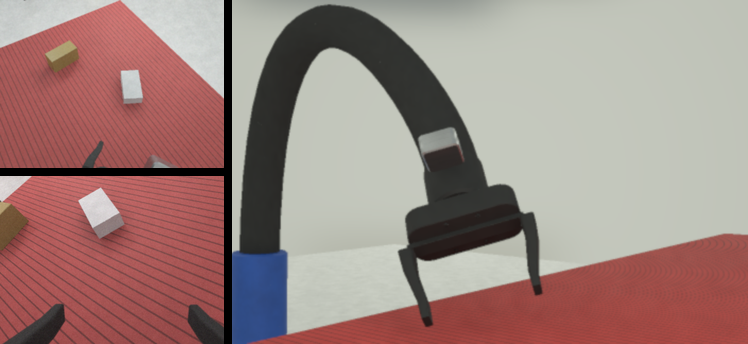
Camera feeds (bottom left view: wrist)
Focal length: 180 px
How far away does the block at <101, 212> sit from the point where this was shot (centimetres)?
The camera is 24.3 centimetres from the block at <101, 212>.
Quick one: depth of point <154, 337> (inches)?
It's roughly 6.1 inches from the lens.
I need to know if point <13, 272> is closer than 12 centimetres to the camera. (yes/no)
No
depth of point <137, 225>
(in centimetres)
Somewhere near 23.7 centimetres.
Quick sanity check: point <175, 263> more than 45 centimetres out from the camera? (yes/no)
No
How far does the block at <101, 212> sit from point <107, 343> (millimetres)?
roughly 162 millimetres
